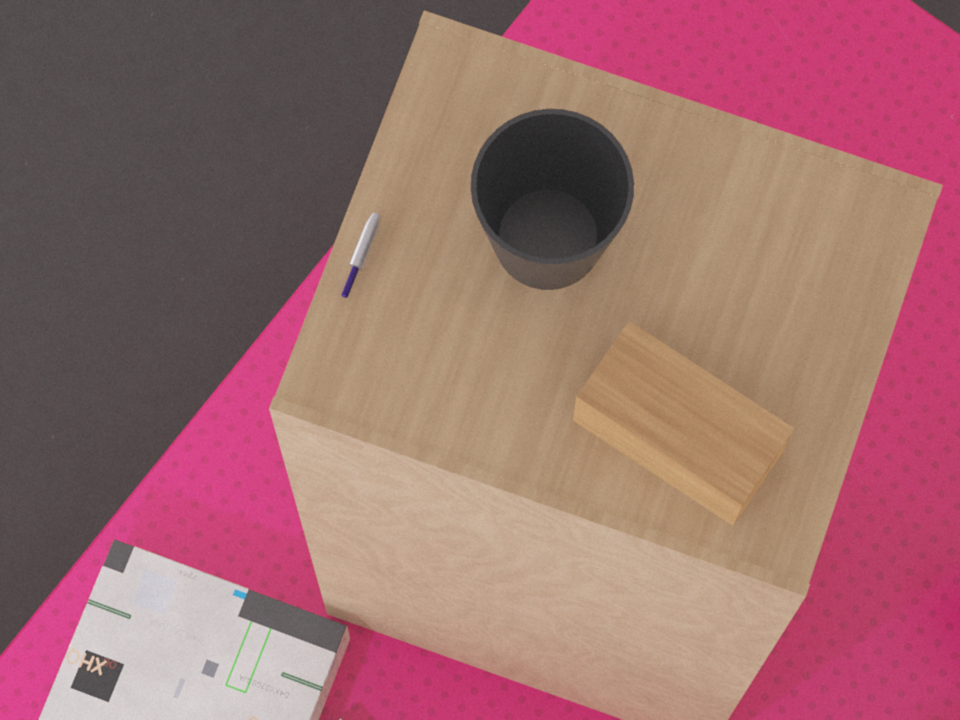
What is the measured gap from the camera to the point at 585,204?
1.57 metres

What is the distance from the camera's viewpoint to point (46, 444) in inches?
113.77

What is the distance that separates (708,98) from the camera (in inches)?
89.72

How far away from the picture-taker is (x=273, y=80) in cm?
299.1

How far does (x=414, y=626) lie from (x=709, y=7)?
0.57m

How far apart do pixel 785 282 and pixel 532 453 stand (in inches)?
6.65

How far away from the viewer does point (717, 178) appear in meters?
1.58

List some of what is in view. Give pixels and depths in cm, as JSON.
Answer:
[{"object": "cup", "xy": [551, 195], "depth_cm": 157.5}, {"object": "block", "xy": [681, 423], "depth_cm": 149.3}]

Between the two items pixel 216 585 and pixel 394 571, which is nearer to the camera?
pixel 394 571

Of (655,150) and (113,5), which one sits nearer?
(655,150)

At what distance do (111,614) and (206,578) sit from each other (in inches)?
2.93

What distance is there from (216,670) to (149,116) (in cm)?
101.5

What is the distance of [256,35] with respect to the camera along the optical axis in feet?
9.86

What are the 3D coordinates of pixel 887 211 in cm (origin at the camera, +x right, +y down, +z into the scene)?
(22.5, -8.2, 157.8)

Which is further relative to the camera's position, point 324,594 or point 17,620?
point 17,620

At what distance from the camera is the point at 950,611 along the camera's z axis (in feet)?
7.13

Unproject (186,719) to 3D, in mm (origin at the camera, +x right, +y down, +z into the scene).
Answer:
(-214, 263, 2091)

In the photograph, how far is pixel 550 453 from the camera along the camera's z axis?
5.058 feet
